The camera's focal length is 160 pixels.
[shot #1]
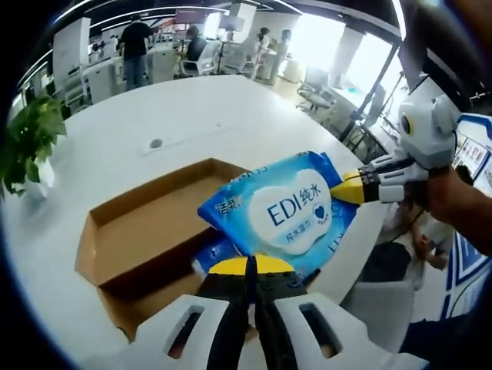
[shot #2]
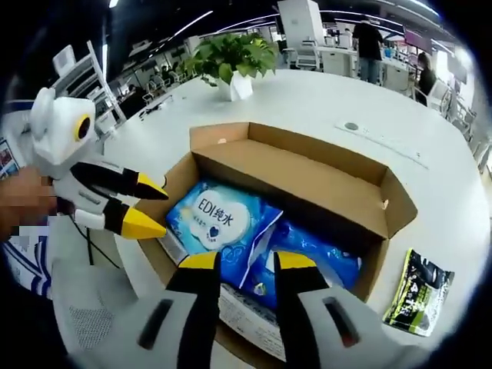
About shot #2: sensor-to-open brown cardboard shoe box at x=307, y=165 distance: 24.6 cm
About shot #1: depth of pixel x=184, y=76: 198.5 cm
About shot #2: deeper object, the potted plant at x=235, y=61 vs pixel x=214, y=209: The potted plant at x=235, y=61
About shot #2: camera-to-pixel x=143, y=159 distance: 48.1 cm
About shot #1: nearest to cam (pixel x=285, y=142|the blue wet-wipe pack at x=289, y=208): The blue wet-wipe pack at x=289, y=208
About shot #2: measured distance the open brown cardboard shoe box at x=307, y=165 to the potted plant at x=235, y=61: 45.1 cm
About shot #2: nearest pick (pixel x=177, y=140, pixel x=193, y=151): Pixel x=193, y=151
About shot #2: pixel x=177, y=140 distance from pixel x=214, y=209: 37.2 cm
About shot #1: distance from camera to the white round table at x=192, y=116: 51.9 cm
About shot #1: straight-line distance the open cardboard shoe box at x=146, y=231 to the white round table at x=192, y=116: 44.3 cm
